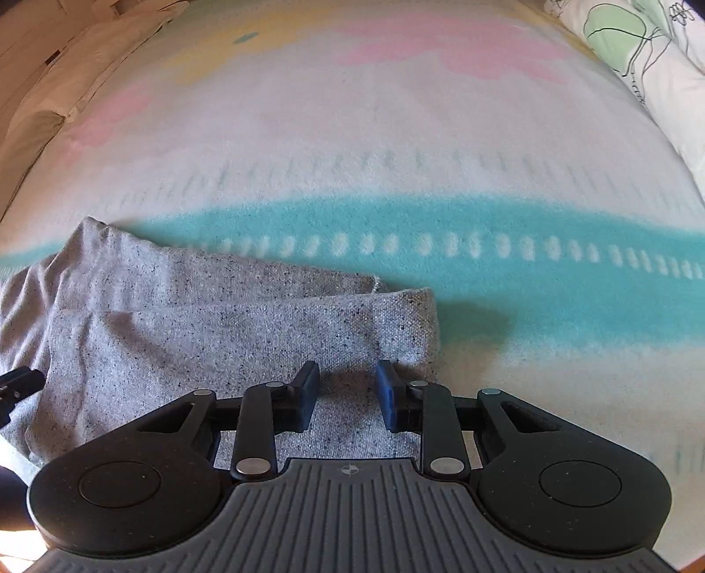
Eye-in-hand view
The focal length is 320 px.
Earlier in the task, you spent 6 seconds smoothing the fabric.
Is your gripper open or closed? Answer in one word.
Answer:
Open
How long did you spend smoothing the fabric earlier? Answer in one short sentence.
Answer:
I spent 6 seconds smoothing the fabric.
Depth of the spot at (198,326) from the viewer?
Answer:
17 centimetres, roughly.
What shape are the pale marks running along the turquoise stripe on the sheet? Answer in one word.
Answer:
Oval
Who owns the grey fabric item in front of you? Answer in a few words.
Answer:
Can't tell from the photo.
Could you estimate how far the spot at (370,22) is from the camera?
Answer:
Around 42 centimetres.
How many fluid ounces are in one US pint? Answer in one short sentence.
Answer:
One US pint is 16 fluid ounces.
